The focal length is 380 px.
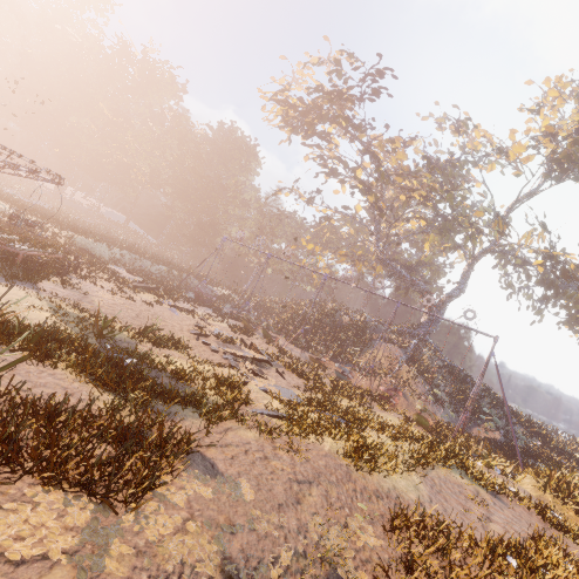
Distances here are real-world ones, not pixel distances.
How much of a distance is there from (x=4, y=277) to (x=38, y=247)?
3507 millimetres

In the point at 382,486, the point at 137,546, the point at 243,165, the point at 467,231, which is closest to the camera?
the point at 137,546

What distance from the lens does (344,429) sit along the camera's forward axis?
39.4 ft

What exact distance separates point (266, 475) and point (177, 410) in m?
2.51

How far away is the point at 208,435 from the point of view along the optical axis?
26.4 ft

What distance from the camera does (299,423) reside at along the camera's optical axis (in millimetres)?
10796

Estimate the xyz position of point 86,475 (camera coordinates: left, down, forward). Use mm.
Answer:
(2593, 2363, 4995)

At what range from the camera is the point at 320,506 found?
7421 millimetres

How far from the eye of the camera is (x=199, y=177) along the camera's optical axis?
7466 cm

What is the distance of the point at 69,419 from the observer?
5.77 metres

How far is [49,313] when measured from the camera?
11.3 metres

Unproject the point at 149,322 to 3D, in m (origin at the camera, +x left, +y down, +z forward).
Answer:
(6.06, 1.41, 16.59)

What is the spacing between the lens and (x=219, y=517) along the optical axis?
5628 mm

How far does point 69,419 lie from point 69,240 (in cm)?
2622

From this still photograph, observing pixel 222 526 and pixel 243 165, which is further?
pixel 243 165

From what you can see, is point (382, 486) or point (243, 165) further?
point (243, 165)

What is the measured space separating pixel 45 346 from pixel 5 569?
519cm

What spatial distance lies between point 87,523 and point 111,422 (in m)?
1.91

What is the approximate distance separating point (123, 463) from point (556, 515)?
42.6 feet

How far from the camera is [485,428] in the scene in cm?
2866

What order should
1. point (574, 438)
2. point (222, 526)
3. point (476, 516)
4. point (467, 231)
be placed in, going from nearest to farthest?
point (222, 526) → point (476, 516) → point (467, 231) → point (574, 438)

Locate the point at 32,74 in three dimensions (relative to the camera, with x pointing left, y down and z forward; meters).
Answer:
(40.60, -34.15, 59.49)

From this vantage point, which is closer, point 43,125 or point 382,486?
point 382,486
